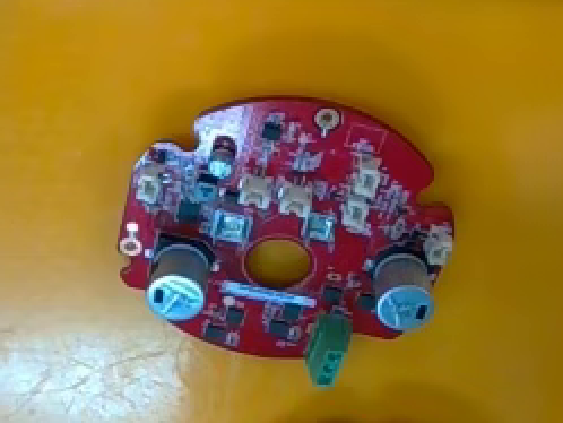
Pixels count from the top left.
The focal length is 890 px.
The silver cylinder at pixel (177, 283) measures 0.015 m across.
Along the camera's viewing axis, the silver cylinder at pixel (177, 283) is 0.241 m out.
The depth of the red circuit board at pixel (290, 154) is 0.237 m.
